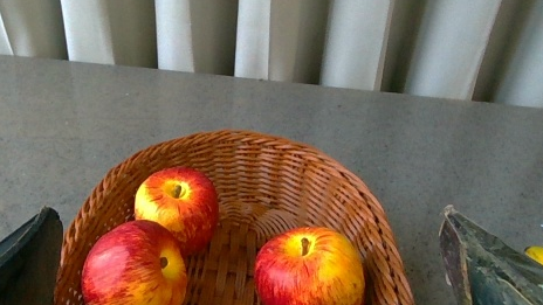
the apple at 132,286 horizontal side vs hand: Left.
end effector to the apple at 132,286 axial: 12.3 cm.
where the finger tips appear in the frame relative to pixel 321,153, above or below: Below.
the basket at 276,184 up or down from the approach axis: Down.
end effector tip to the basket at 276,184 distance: 34.9 cm.
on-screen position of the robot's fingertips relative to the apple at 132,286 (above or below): Above.
